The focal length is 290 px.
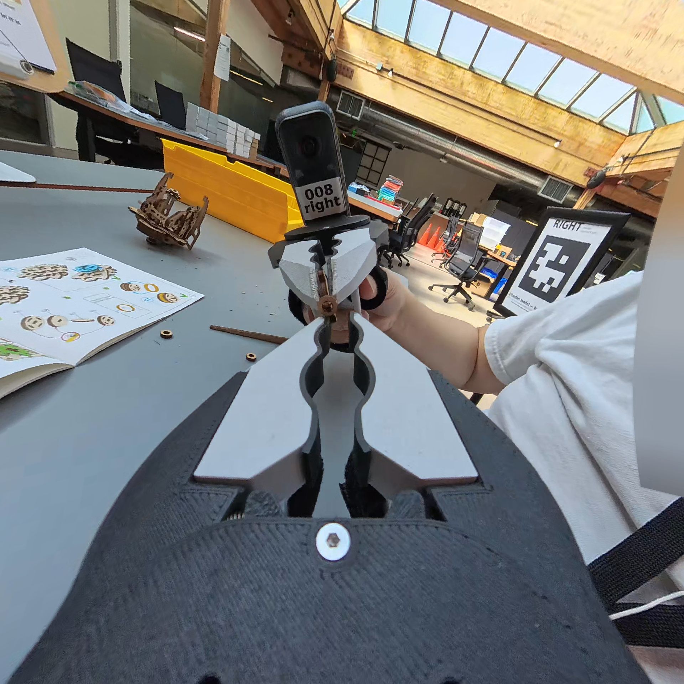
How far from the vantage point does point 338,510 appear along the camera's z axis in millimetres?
175

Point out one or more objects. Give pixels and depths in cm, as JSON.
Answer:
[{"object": "thin wooden stick", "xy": [248, 334], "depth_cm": 29.0}, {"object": "booklet", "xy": [79, 307], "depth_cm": 23.6}, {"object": "grey worktop", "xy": [111, 388], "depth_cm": 18.8}, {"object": "finished wooden model", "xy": [168, 218], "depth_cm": 36.6}, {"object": "yellow bin", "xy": [229, 192], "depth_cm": 57.5}]

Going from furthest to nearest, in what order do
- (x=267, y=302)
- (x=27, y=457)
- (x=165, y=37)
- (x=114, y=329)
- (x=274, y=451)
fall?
(x=165, y=37)
(x=267, y=302)
(x=114, y=329)
(x=27, y=457)
(x=274, y=451)

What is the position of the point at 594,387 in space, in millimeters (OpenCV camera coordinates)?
(187, 33, 212)

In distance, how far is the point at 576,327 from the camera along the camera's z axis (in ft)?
0.889

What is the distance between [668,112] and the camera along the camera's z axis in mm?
4637

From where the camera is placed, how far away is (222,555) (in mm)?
49

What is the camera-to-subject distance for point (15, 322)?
19.9 centimetres

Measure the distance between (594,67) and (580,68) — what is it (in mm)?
2450

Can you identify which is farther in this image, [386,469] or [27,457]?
[27,457]

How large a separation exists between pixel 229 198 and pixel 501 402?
59.9 cm

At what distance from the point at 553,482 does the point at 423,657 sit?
218 millimetres

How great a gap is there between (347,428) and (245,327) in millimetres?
154

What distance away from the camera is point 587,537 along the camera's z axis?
172mm

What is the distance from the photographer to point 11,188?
0.381 metres

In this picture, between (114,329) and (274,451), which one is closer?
(274,451)

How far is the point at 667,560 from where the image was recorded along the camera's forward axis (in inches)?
5.54

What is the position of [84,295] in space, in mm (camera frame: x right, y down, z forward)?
(-227, -41, 253)
